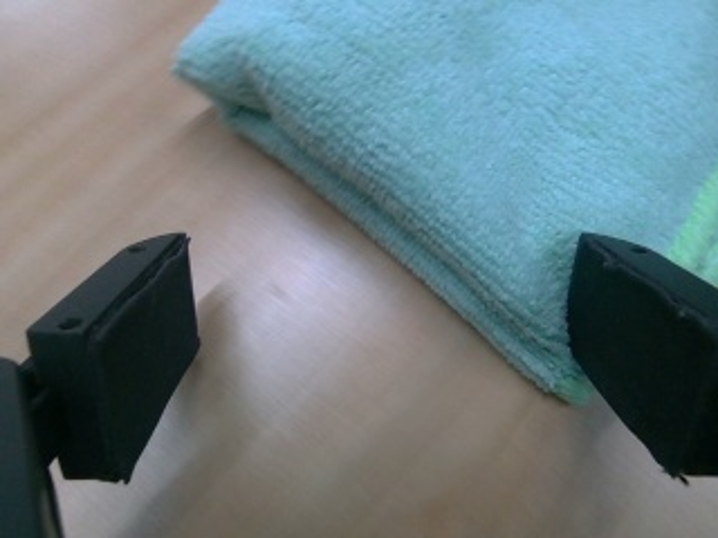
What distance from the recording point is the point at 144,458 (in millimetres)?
97

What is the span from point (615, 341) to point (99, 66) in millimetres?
141

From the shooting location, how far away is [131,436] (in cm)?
7.1

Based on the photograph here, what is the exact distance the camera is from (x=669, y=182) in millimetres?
102

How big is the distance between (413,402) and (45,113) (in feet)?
0.389

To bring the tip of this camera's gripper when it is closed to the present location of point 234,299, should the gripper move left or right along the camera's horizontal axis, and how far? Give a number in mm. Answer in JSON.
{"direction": "left", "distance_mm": 36}

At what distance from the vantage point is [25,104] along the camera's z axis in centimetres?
12.6

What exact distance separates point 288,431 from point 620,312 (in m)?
0.066

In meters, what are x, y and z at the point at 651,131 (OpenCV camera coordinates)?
(0.062, -0.029, 0.103)

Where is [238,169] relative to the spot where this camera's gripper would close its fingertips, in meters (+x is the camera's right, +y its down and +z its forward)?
(-0.038, -0.027, 0.009)

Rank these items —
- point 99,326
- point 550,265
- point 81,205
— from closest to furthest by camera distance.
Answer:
point 99,326
point 550,265
point 81,205

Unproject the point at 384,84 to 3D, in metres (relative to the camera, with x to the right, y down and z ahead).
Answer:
(0.005, -0.036, 0.096)

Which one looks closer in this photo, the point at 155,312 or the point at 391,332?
the point at 155,312

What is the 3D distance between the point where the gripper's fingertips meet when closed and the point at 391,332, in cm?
1.3

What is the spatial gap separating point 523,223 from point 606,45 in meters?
0.048

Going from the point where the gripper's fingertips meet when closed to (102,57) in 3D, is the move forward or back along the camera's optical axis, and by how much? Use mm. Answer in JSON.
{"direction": "forward", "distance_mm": 21}

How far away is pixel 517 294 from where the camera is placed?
93 mm

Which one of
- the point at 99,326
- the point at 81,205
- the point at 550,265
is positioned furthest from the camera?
the point at 81,205

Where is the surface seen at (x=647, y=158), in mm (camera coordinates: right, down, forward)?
(60, -23, 102)

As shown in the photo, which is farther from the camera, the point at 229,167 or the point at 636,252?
the point at 229,167

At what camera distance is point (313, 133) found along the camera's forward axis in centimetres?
9.6

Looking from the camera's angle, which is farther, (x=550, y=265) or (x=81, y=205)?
(x=81, y=205)

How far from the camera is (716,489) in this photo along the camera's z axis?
9.9cm

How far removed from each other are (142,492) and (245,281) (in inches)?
1.87

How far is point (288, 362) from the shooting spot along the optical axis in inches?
4.13

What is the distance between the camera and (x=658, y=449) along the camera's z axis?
7.1 cm
